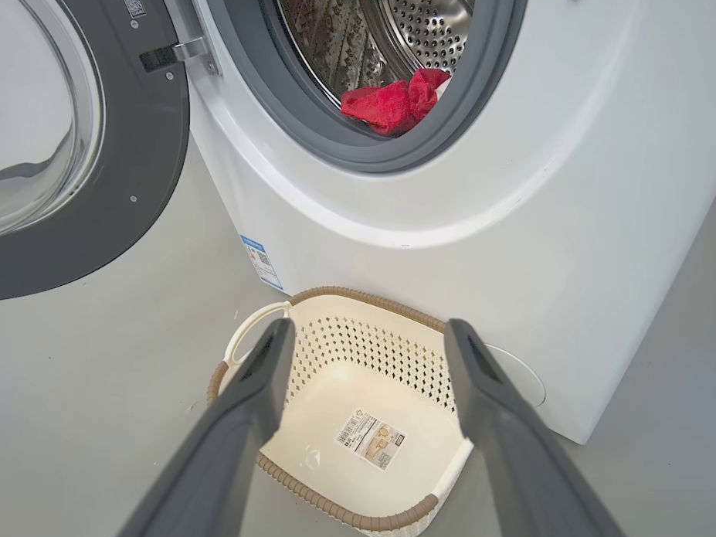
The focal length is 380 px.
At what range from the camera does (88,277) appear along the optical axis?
913 mm

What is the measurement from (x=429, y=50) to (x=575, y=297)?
1.688 feet

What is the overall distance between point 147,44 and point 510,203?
398 millimetres

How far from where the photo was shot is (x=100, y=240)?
1.513 ft

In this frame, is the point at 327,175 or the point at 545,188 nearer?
the point at 545,188

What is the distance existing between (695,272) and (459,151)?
1.791 ft

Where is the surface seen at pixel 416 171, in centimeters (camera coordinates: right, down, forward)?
(5.3, -8.8, 35.5)

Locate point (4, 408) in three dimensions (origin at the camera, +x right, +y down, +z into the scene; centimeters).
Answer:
(-63.0, 24.7, 63.1)

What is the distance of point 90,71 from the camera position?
0.387 m

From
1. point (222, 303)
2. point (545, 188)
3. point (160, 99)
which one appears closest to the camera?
point (545, 188)

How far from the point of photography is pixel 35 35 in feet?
1.175

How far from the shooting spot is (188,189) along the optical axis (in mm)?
1178

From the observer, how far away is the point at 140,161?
0.446 meters

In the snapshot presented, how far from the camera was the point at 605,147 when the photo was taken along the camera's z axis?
8.93 inches

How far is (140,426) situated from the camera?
553 mm

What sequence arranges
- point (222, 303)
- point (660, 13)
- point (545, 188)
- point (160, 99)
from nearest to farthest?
1. point (660, 13)
2. point (545, 188)
3. point (160, 99)
4. point (222, 303)

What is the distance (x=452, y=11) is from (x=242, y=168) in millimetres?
406

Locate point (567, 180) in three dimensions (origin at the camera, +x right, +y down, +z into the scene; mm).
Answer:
(138, -58, 253)

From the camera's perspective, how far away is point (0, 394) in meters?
0.660

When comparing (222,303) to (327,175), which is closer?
(327,175)

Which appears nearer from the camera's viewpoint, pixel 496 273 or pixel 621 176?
pixel 621 176

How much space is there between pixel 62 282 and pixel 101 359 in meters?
0.295

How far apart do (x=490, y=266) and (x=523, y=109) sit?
0.421ft
